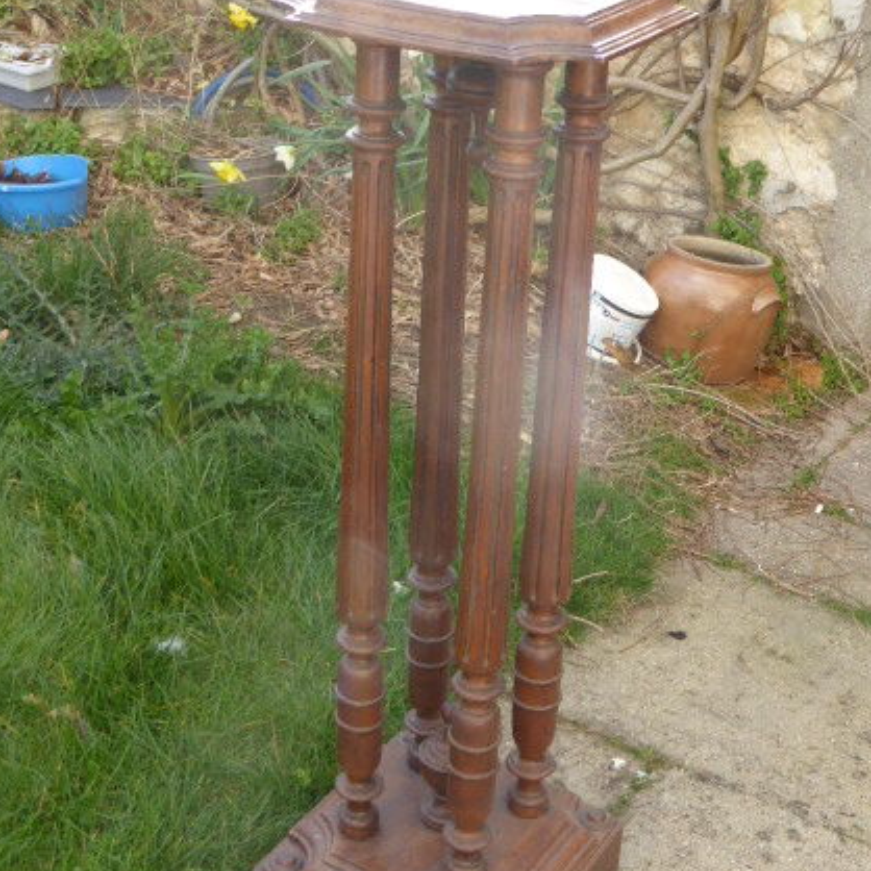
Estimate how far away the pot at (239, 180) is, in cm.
426.8
